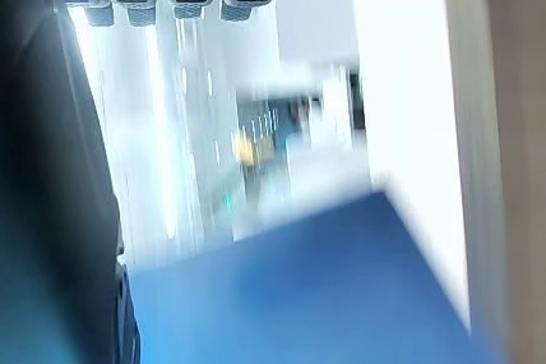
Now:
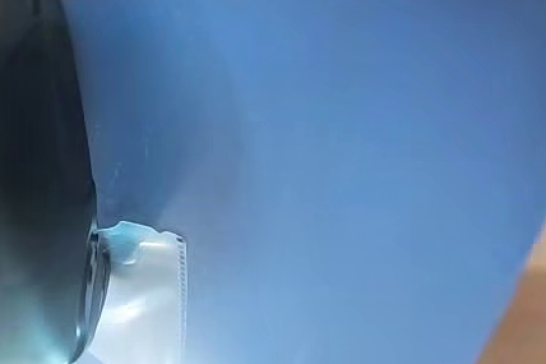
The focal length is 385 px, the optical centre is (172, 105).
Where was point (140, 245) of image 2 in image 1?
out of view
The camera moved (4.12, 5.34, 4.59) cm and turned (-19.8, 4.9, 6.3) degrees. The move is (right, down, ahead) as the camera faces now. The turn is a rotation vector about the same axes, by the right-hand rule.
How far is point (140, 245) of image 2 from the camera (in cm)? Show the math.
In image 1: out of view, so can't triangulate
Estimated depth ≈ 9.2 cm
